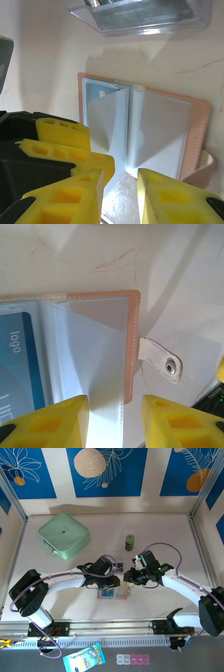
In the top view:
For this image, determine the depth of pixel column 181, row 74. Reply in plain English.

Measured from the camera, pixel column 181, row 74 is 15 centimetres away.

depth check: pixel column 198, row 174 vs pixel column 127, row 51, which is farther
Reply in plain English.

Of the pair pixel column 198, row 174 and pixel column 127, row 51, the one farther out is pixel column 127, row 51.

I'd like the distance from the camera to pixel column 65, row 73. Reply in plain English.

From the viewpoint of this photo, pixel column 65, row 73 is 26 centimetres away.

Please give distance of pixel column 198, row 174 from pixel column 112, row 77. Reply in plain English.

Going straight from pixel column 198, row 174 to pixel column 112, row 77 covers 12 centimetres.

